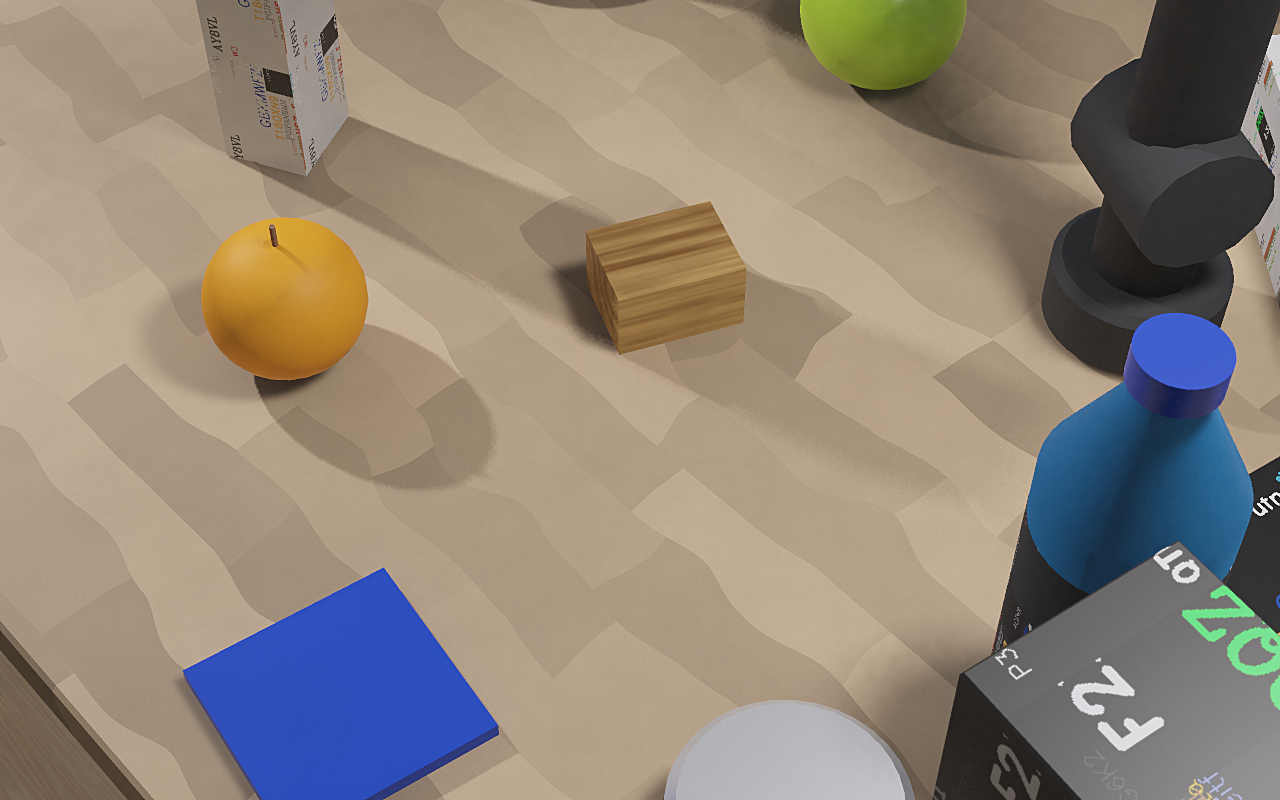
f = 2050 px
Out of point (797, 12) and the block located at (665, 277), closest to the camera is the block located at (665, 277).
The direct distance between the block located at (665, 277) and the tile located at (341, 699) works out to 0.224 m.
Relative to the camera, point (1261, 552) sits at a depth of 0.765 m.
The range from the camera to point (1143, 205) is 0.783 m.
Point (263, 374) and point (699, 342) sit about 0.182 m from each other.
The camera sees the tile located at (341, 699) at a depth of 0.746 m.
